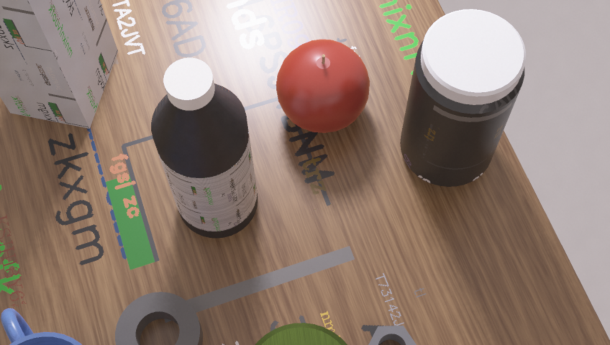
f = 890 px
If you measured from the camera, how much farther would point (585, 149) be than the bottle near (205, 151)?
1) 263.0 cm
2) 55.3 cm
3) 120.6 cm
3

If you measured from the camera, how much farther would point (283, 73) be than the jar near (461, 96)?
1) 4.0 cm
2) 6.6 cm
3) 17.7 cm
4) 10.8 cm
4

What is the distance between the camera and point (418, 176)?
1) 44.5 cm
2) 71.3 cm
2

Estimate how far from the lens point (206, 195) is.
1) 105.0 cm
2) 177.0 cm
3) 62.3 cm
3

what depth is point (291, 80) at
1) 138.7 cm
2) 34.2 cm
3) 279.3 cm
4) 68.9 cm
4

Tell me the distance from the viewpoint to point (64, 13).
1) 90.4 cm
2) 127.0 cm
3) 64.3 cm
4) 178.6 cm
3

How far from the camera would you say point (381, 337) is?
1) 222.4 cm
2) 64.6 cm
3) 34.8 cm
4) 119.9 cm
2

